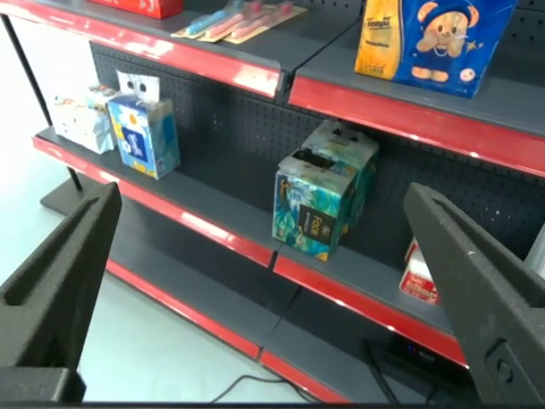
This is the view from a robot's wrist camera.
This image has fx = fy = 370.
(1) how far away is the green box located at (323, 186) from point (131, 322)
In cm, please. Reply in plain English.
Solution: Roughly 80.5 cm in a straight line.
(2) How distant is point (462, 58) from point (223, 133)? In cm, please. Reply in plain English.
Solution: About 67.7 cm.
(3) which one closer to camera, point (172, 163) or the green box located at (323, 186)? Reply in plain English.
Solution: The green box located at (323, 186) is nearer.
(4) From the camera, how far is point (462, 58)? In cm, please. Reply in plain English.
Solution: About 47.6 cm.
